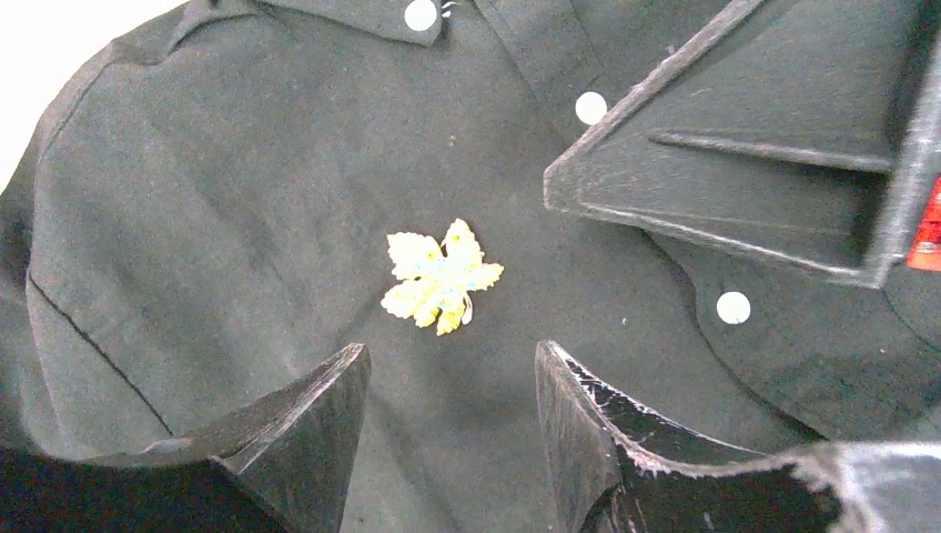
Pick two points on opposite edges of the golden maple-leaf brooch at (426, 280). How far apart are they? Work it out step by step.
Physical size ≈ 4.1 cm
Edges: (401, 318), (465, 223)
Size in pixels = √((465 - 401)² + (318 - 223)²) = 115 px
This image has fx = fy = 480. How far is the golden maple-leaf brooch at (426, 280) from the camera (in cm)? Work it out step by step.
Distance from the camera = focal length · physical size / size in pixels = 480 · 4.1 / 115 = 17.1 cm
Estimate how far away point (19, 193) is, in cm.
17.5
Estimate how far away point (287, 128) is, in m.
0.17
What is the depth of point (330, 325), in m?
0.18
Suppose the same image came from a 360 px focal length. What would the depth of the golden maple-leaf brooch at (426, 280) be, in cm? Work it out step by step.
Distance from the camera = focal length · physical size / size in pixels = 360 · 4.1 / 115 = 12.8 cm
